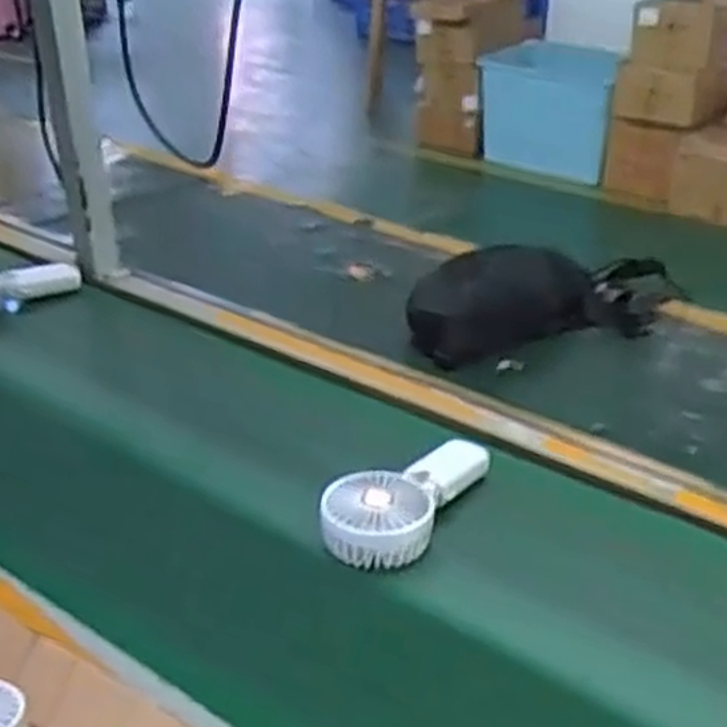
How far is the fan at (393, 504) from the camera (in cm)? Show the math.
Opposite edges: (319, 524), (489, 467)
True size ≈ 15.0 cm
Apparent size = √((489 - 319)² + (524 - 467)²) = 179 px
Focal length ≈ 970 px
Distance from the camera = focal length · true size / apparent size = 970 · 15.0 / 179 = 81.3 cm
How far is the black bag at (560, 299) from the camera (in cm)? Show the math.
Opposite edges: (406, 319), (668, 273)
True size ≈ 31.1 cm
Apparent size = √((668 - 406)² + (319 - 273)²) = 266 px
Distance from the camera = focal length · true size / apparent size = 970 · 31.1 / 266 = 113.4 cm
